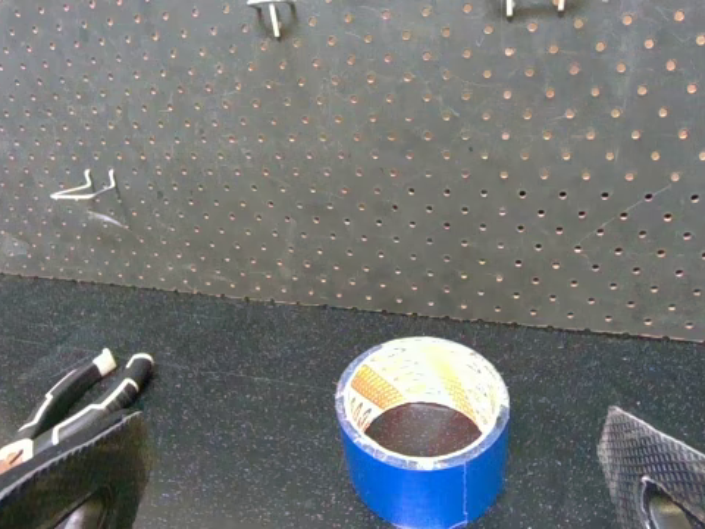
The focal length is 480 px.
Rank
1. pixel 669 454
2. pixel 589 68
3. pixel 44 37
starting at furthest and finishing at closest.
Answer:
pixel 44 37, pixel 589 68, pixel 669 454

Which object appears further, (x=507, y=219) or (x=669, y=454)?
(x=507, y=219)

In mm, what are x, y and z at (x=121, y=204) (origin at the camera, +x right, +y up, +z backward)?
(-210, 54, -448)

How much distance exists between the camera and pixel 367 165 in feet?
1.172

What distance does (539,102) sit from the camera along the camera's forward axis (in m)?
0.303

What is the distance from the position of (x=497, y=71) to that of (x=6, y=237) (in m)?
0.512

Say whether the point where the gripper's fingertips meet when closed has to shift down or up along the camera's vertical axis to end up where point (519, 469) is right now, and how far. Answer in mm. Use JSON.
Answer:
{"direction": "down", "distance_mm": 82}

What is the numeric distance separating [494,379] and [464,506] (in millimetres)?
64

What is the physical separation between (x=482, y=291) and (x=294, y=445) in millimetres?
178

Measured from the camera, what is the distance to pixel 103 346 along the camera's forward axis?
40.7cm

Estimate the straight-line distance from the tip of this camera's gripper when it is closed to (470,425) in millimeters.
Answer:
210

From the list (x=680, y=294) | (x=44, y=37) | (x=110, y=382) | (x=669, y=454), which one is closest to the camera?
(x=669, y=454)

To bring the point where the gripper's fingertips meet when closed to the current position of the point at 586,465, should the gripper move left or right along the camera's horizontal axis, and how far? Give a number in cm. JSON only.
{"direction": "right", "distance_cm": 12.3}

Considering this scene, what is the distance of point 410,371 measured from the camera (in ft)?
0.973

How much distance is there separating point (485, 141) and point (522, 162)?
0.093 ft

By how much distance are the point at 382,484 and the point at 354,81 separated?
25.7 centimetres

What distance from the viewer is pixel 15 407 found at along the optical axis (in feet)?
1.162

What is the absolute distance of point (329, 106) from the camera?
34.9 cm

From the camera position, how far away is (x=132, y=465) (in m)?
0.092

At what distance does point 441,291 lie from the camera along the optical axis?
14.87 inches

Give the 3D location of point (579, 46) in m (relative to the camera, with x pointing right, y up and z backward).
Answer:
(0.138, 0.132, -0.284)

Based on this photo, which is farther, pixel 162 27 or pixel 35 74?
pixel 35 74

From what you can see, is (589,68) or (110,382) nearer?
(589,68)

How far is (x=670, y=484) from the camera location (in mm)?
74

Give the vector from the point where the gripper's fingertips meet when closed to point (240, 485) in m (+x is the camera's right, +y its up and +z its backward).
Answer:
(-0.068, -0.094, -0.174)

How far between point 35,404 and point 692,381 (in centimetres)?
45.1

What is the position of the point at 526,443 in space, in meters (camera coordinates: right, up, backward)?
(0.102, -0.104, -0.274)
